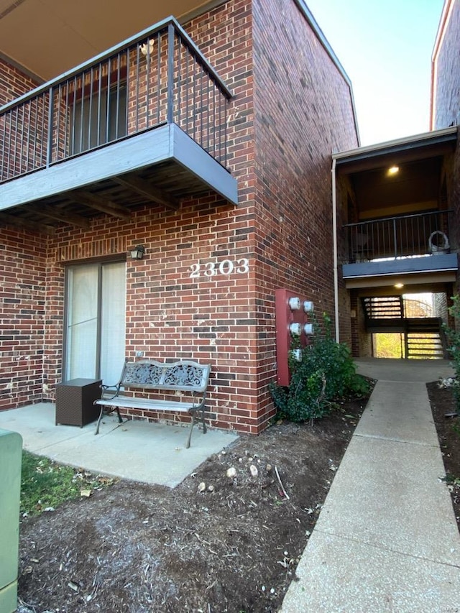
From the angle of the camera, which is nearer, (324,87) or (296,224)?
(296,224)

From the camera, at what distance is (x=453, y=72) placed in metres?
7.87

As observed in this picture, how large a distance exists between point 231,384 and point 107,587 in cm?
228

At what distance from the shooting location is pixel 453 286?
9773 millimetres

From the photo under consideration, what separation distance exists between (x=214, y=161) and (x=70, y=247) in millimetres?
2988

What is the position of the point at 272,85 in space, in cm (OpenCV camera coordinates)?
(58, -303, 461)

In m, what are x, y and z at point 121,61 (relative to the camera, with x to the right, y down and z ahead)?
(-1.64, -3.72, 5.11)

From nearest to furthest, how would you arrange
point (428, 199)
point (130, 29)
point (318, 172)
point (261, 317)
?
point (261, 317)
point (130, 29)
point (318, 172)
point (428, 199)

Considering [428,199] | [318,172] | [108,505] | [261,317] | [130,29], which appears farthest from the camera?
[428,199]

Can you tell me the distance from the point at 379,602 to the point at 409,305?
59.7ft

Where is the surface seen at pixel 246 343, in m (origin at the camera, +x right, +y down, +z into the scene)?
(0.18, 0.42, 3.76)

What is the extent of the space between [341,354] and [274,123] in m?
3.43

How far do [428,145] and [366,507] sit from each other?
8.37 m

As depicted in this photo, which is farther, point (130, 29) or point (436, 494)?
point (130, 29)

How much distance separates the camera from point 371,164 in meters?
8.63

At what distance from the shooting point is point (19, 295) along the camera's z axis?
5.21 meters

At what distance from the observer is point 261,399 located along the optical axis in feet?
12.5

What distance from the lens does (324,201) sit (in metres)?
7.59

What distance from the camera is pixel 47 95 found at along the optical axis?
5.57 meters

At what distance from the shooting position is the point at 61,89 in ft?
13.8

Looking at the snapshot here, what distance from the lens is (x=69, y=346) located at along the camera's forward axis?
550cm

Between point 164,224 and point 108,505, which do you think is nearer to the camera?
point 108,505

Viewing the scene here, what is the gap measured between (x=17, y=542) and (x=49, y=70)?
22.1ft
